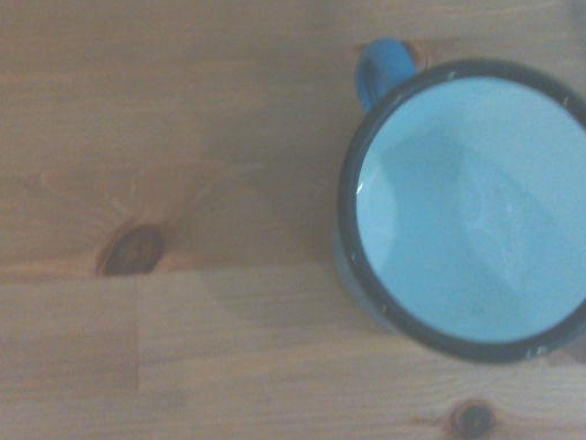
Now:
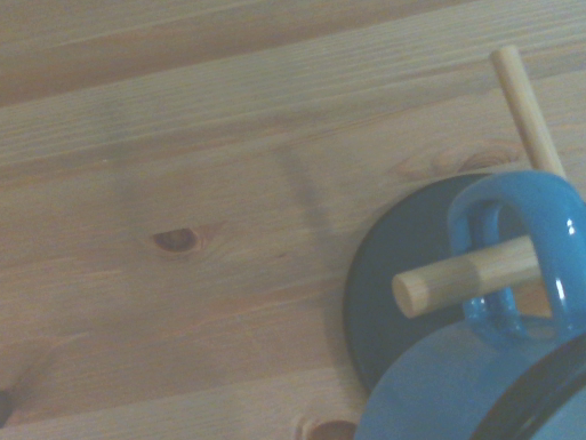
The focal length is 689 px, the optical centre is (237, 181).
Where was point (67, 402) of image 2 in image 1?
[238, 247]
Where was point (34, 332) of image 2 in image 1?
[196, 153]
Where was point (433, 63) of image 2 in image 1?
out of view
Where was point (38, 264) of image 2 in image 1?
[202, 67]
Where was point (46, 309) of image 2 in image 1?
[212, 125]
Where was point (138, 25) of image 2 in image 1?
out of view
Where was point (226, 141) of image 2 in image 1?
out of view
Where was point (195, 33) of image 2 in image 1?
out of view
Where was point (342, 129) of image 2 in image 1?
out of view
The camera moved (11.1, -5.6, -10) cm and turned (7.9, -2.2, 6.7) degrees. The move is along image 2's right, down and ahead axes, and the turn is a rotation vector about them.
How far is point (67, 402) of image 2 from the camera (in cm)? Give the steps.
Same point in image 1: (238, 247)
Lens distortion: small
With the camera's turn undone = (238, 247) rotated by (-7.9, 2.2, -6.7) degrees = (278, 343)
Parallax in x = 278 - 67 = 211 px
Pixels from centre = 278 - 237 = 41 px
Depth = (focal length * move right - pixels from centre * move ahead) / parallax = (689 * 11.1 - 41 * (-10)) / 211 = (7647.9 - (-410)) / 211 = 8057.9 / 211 = 38.2 cm
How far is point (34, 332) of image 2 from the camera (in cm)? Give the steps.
Same point in image 1: (196, 153)
Lens distortion: small
With the camera's turn undone = (196, 153) rotated by (-7.9, 2.2, -6.7) degrees = (225, 251)
Parallax in x = 225 - 34 = 191 px
Pixels from centre = 225 - 237 = -12 px
Depth = (focal length * move right - pixels from centre * move ahead) / parallax = (689 * 11.1 - (-12) * (-10)) / 191 = (7647.9 - 120) / 191 = 7527.9 / 191 = 39.4 cm
